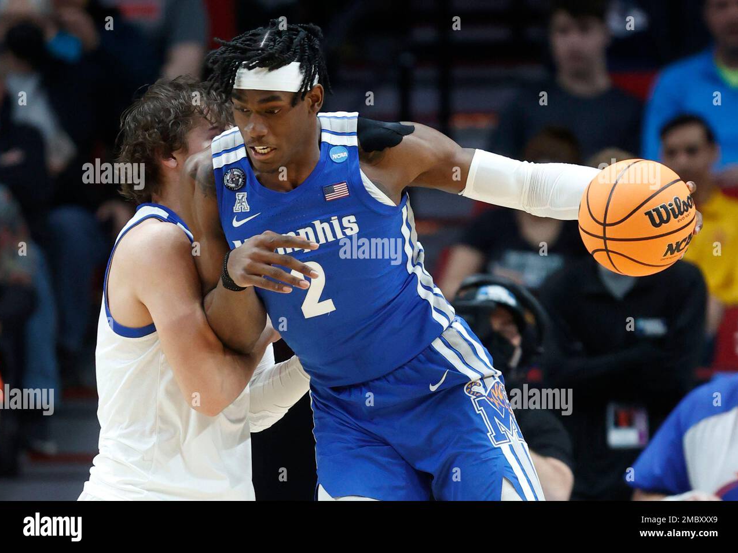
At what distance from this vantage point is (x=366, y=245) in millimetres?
3223

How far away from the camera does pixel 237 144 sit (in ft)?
10.7

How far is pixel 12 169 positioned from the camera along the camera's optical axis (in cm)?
609

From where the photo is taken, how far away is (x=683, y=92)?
256 inches

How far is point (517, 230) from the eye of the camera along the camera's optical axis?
5.60m

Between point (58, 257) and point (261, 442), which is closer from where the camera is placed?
point (261, 442)

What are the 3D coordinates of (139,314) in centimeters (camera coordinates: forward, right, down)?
(328, -69, 12)

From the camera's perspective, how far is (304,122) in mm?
3186

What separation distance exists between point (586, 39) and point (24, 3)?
3.41 m

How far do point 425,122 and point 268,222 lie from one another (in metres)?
4.24

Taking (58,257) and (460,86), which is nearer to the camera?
(58,257)

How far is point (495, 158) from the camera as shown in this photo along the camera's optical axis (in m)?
3.34

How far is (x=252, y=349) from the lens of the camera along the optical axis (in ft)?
11.2

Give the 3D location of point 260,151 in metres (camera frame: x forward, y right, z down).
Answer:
(3.12, -0.31, -0.36)

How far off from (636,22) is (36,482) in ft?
15.8

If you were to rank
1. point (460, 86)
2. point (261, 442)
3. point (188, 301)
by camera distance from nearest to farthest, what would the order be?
point (188, 301) < point (261, 442) < point (460, 86)

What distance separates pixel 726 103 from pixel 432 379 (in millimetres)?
3951

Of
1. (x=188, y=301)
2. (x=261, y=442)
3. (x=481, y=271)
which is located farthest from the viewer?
(x=481, y=271)

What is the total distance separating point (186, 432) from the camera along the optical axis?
11.0ft

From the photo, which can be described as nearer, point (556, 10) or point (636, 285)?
point (636, 285)

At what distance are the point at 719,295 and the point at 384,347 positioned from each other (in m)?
3.16

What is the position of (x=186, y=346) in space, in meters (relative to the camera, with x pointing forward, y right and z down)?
(3.19, -0.54, 0.21)

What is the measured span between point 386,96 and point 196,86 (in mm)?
4143
